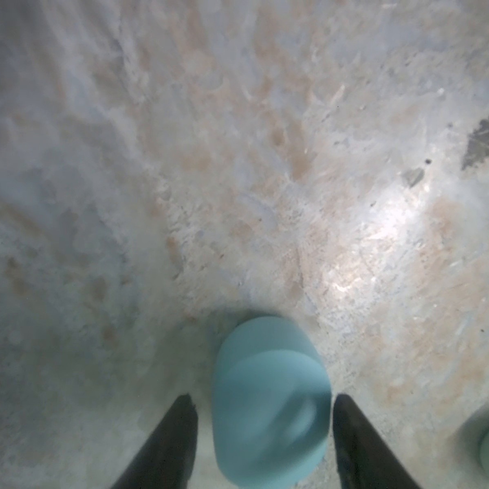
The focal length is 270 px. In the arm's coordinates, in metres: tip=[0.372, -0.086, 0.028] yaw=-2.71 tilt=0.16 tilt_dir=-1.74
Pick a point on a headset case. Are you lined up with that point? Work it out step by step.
Headset case: at (271, 401)
Where the gripper would land: (262, 404)
Offset right in the picture ≈ 0.002 m
Offset up in the picture ≈ 0.011 m
Picture right, in the arm's axes = (cos(yaw), sin(yaw)) = (cos(-2.71), sin(-2.71)) = (-0.908, -0.418)
Picture up, in the arm's axes = (-sin(yaw), cos(yaw)) = (0.418, -0.908)
Move = offset right * picture right + offset up * picture up = 0.002 * (-0.908, -0.418) + 0.011 * (0.418, -0.908) = (0.003, -0.011) m
Goal = tip + move = (0.372, -0.086) + (0.003, -0.011) = (0.375, -0.097) m
Distance to move = sqrt(0.003^2 + (-0.011)^2) = 0.011 m
Lined up (within 0.02 m)? 0.011 < 0.02, so yes
